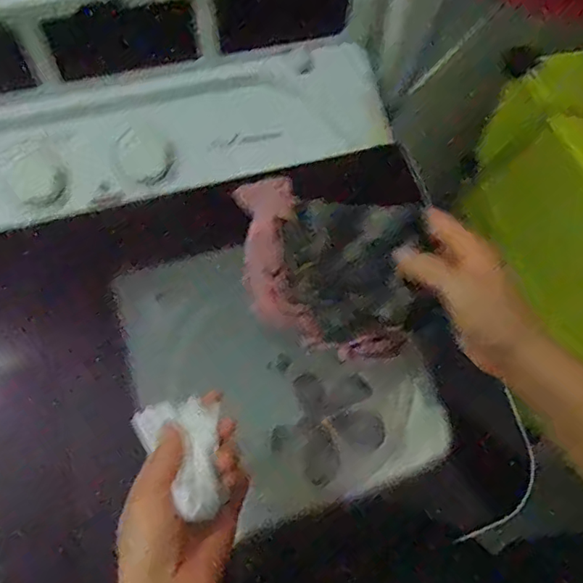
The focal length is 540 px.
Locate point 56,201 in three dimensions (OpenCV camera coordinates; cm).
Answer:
(-22.8, -8.7, 52.2)

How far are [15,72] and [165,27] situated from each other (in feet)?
0.48

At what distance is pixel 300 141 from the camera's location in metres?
0.57

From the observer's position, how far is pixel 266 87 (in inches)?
21.97

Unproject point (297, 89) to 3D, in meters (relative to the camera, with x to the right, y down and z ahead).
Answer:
(0.006, -0.212, 0.565)

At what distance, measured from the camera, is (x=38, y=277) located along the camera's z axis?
0.52m

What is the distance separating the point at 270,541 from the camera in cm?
41.6

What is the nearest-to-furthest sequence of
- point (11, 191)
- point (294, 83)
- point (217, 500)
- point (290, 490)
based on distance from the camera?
1. point (217, 500)
2. point (290, 490)
3. point (11, 191)
4. point (294, 83)

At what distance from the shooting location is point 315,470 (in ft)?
1.48

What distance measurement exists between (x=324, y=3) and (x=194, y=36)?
0.13 m

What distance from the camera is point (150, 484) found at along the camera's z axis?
1.131 ft

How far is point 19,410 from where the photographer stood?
1.617ft

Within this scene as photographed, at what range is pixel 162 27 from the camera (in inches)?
20.66

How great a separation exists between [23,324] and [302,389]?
0.27 meters

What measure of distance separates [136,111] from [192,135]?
2.28 inches

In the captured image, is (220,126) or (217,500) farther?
(220,126)

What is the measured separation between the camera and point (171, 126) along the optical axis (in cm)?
54.4

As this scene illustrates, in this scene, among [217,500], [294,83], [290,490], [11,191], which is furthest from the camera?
[294,83]

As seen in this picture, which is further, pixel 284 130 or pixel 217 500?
pixel 284 130

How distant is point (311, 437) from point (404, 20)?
0.41 m

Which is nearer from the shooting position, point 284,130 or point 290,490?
point 290,490

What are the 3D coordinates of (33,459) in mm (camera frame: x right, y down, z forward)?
(-234, 152, 489)
